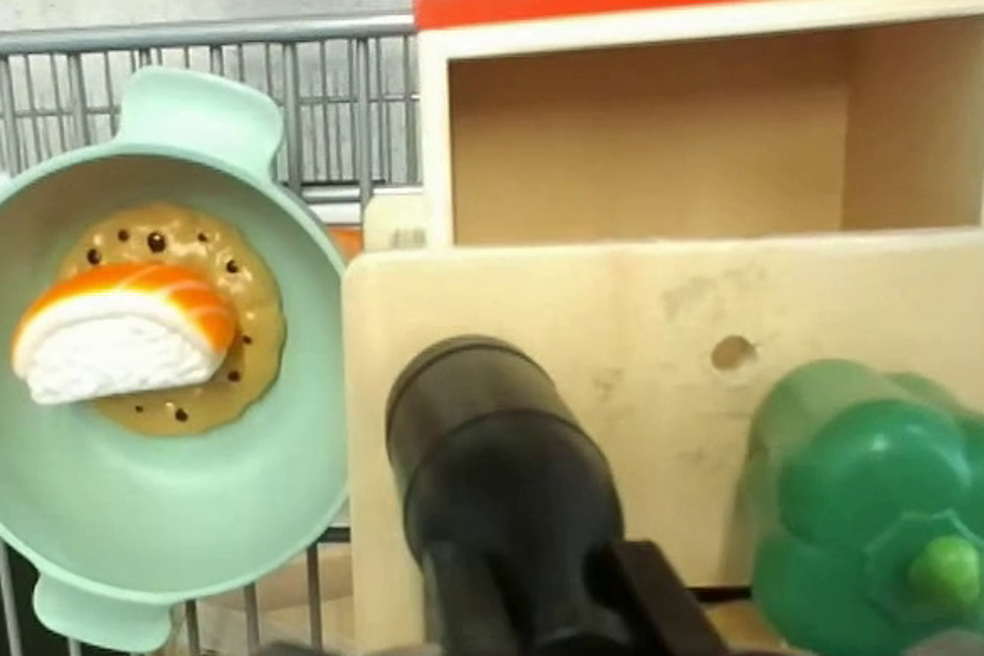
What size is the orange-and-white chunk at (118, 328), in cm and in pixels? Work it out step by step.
Real size ~ 5.9 cm
Edges: (12, 344), (238, 312)
Size in the image = sqrt((238 - 12)**2 + (344 - 312)**2) = 228 px
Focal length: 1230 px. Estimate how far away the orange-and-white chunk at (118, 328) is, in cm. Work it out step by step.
Distance = focal length * real size / size in the image = 1230 * 5.9 / 228 = 31.8 cm
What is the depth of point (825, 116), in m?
0.314
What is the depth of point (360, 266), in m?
0.241
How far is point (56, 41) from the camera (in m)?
0.334
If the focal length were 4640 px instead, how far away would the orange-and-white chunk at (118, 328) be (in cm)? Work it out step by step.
Distance = focal length * real size / size in the image = 4640 * 5.9 / 228 = 120.1 cm
